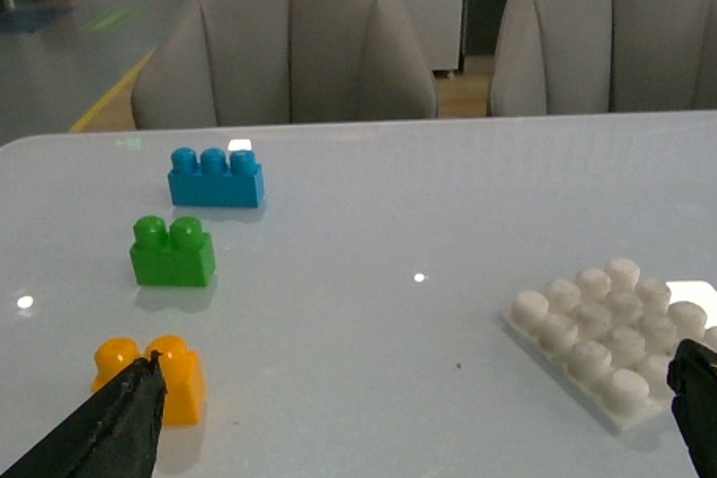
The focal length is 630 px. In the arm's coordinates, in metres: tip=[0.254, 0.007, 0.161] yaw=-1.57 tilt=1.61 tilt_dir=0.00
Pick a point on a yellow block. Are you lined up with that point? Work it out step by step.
Yellow block: at (182, 392)
Where the gripper would land if it went straight down: below the image
Error right in the image: about -0.105 m
Error up in the image: about 0.222 m
Image right, in the arm's axes = (cos(yaw), sin(yaw)) = (cos(-1.57), sin(-1.57)) = (0.001, -1.000)
Image up, in the arm's axes = (-sin(yaw), cos(yaw)) = (1.000, 0.001)
Move = error right * image right + error up * image up = -0.105 * (0.001, -1.000) + 0.222 * (1.000, 0.001) = (0.222, 0.105) m
New position = tip + move = (0.254, 0.007) + (0.222, 0.105) = (0.476, 0.112) m
Distance to move = sqrt(0.222^2 + 0.105^2) = 0.246 m
Lined up (within 0.02 m)? 0.246 >= 0.02, so no
